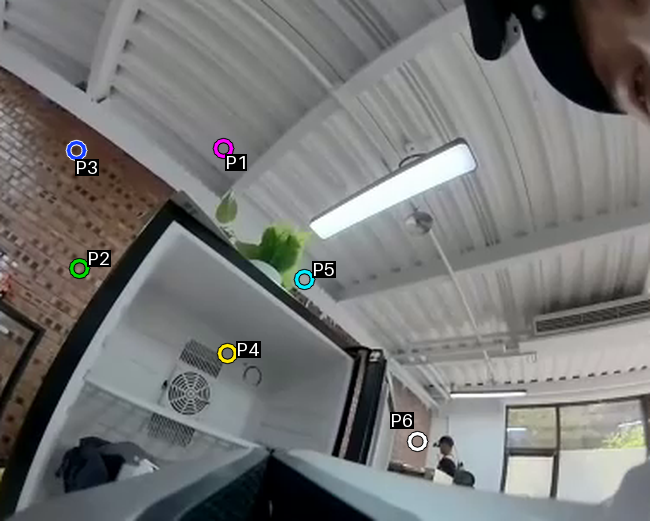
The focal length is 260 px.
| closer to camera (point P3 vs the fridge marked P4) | The fridge marked P4. |
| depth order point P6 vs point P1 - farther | Point P6. |
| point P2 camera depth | 1.2 m. |
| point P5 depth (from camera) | 2.8 m. |
